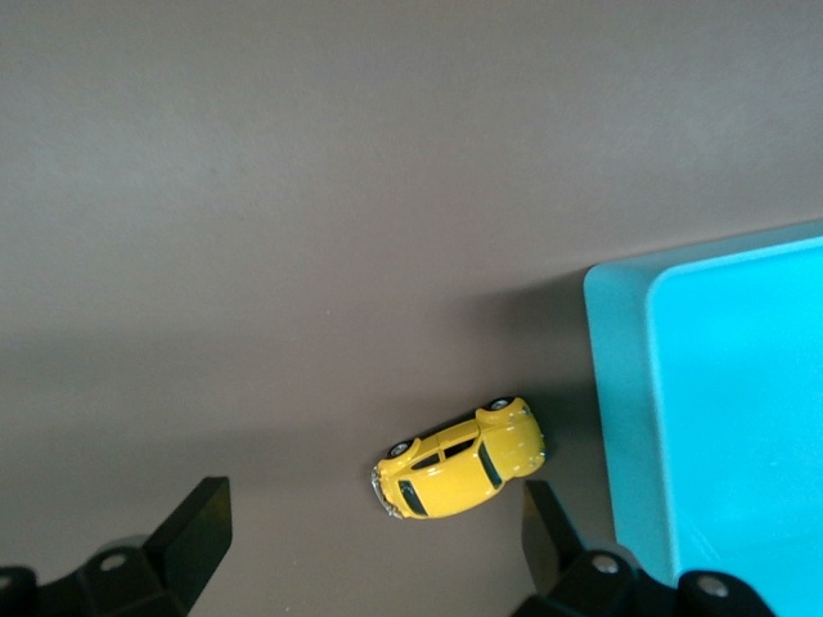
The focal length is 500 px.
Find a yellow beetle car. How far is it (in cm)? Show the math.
Pixel: (439, 474)
Edge pixels: (379, 500), (538, 428)
Size in pixels = sqrt((538 - 379)^2 + (500 - 428)^2) = 175 px
Physical size: about 11.0 cm
Depth = focal length * physical size / size in pixels = 500 * 11.0 / 175 = 31.4 cm
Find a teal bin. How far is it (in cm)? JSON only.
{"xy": [707, 330], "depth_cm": 31.2}
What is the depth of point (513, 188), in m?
0.293
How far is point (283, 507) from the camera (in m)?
0.324
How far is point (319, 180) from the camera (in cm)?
28.9
